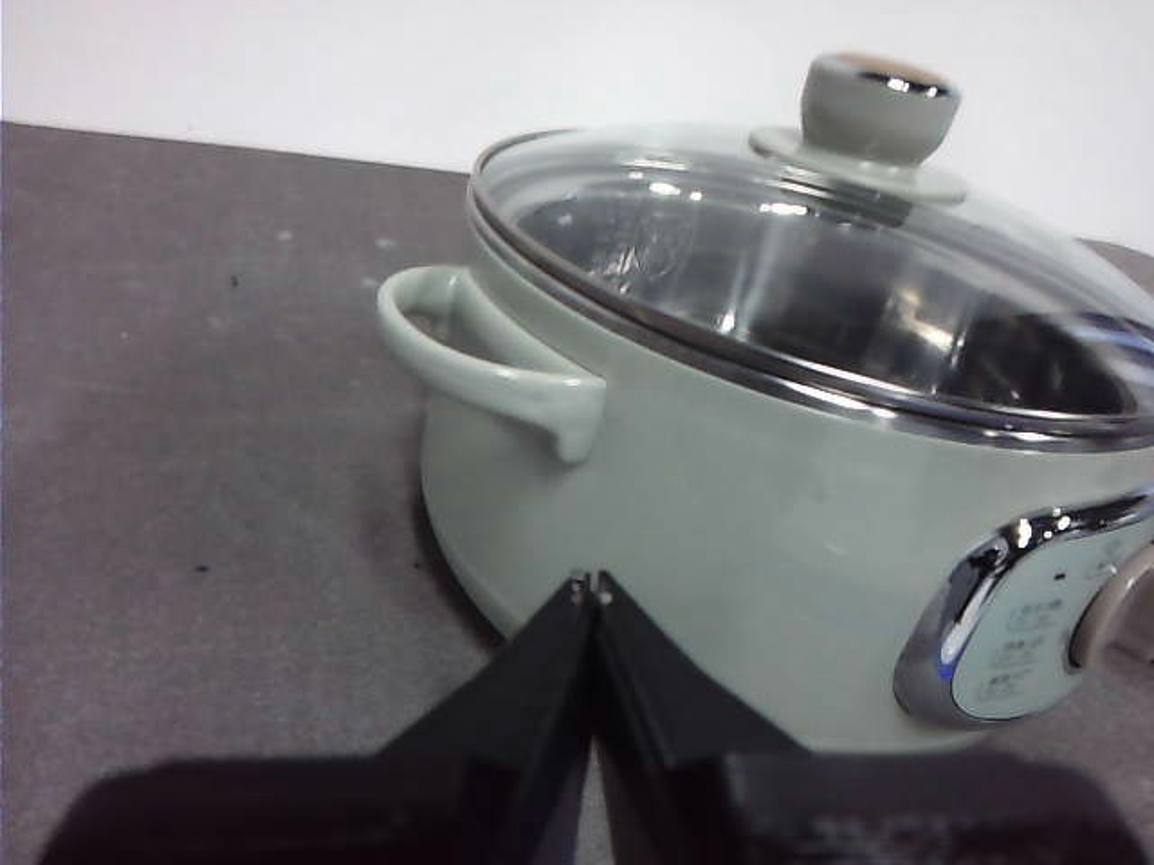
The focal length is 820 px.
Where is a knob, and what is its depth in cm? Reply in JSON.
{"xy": [875, 109], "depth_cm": 24.4}
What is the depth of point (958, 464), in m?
0.192
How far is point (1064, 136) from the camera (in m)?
0.908
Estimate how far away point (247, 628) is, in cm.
27.2
